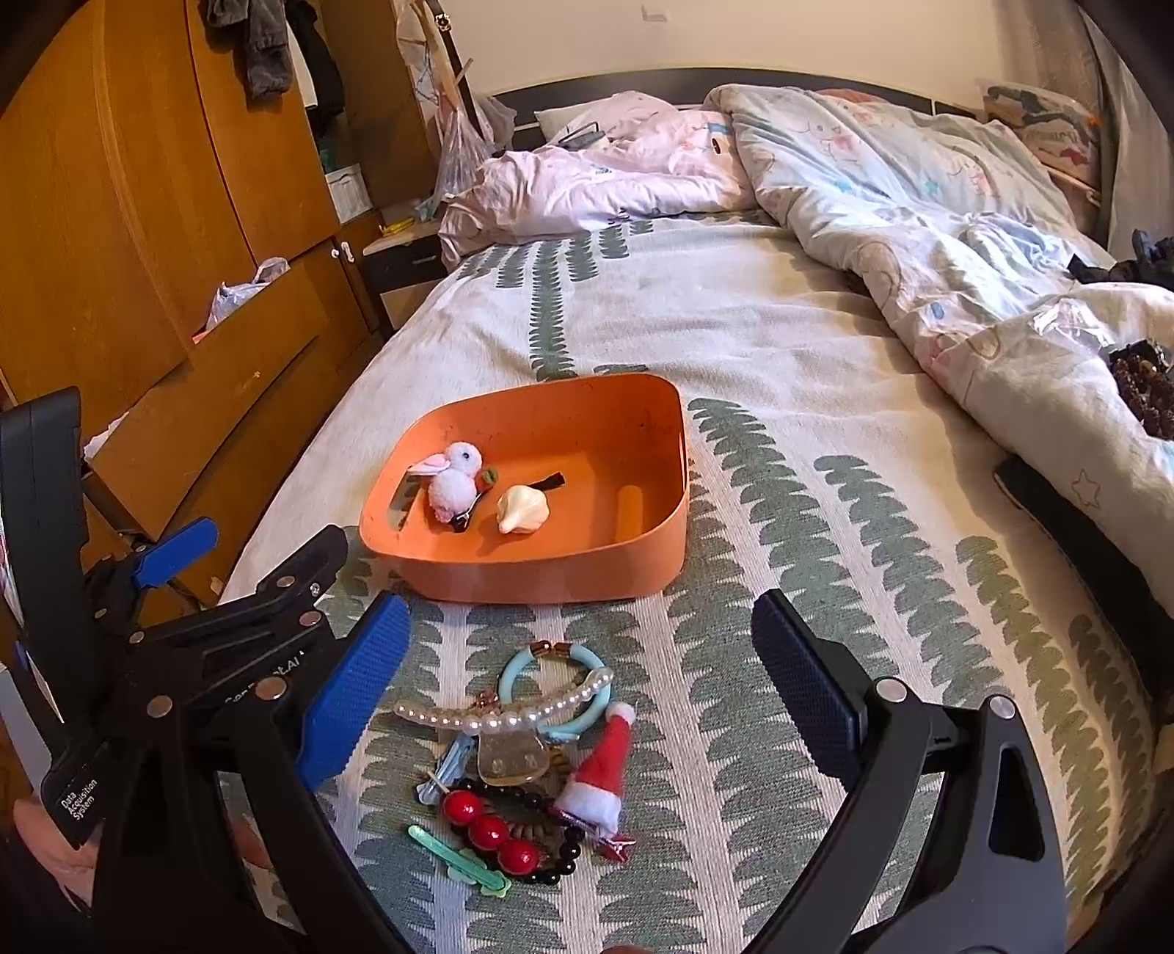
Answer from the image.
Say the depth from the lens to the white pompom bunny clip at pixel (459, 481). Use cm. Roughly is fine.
32
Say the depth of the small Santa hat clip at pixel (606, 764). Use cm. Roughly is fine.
17
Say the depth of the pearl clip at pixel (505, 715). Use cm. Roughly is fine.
19
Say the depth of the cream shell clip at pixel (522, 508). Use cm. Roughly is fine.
29
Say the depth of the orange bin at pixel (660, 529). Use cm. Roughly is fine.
21
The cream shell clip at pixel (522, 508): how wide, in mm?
35
